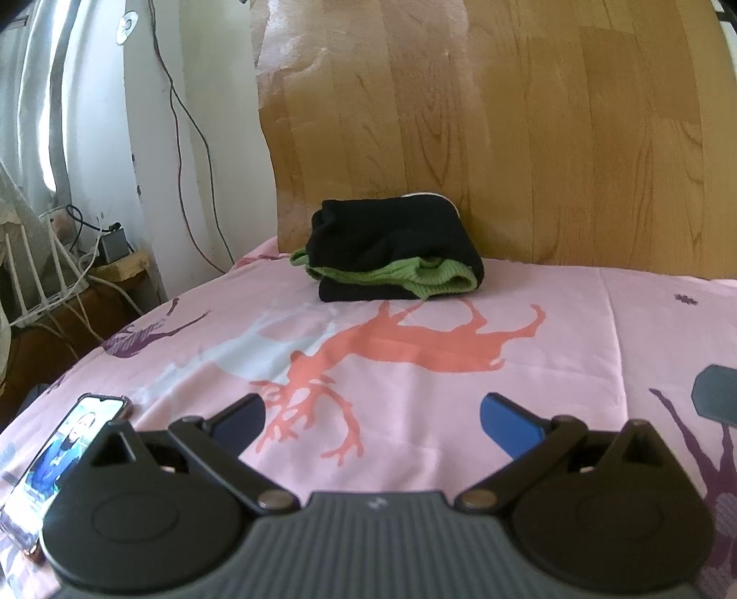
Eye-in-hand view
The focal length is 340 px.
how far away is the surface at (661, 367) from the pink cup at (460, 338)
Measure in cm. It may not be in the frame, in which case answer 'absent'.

absent

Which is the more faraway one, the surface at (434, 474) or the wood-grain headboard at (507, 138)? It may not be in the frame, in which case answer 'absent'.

the wood-grain headboard at (507, 138)

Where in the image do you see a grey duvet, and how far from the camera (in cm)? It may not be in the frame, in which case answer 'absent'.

absent

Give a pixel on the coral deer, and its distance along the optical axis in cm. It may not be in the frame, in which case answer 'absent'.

(415, 343), 27.5 cm

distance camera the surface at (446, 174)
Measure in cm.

44.7 cm

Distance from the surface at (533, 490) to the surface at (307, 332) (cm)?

27.0 cm

